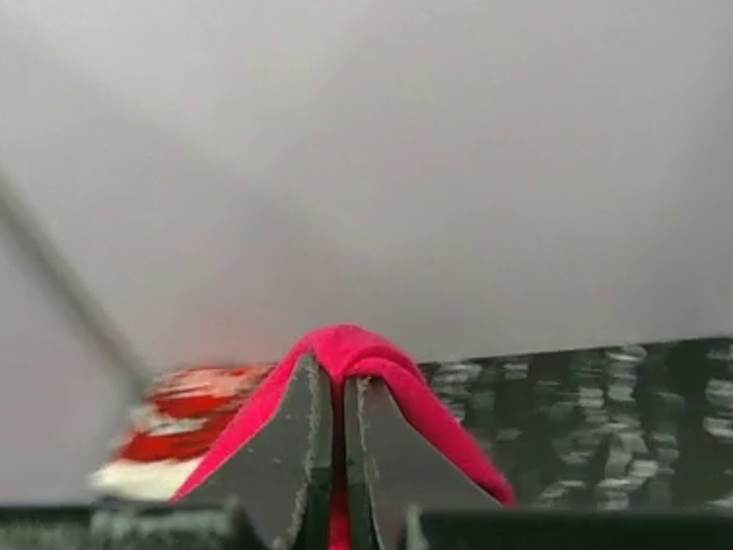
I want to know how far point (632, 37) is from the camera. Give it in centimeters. 68.6 cm
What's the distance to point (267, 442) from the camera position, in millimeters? 101 mm
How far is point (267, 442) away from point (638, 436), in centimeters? 78.2 cm
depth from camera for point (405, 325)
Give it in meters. 1.017 m
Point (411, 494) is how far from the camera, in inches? 3.3 in
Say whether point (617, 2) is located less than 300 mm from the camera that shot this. no
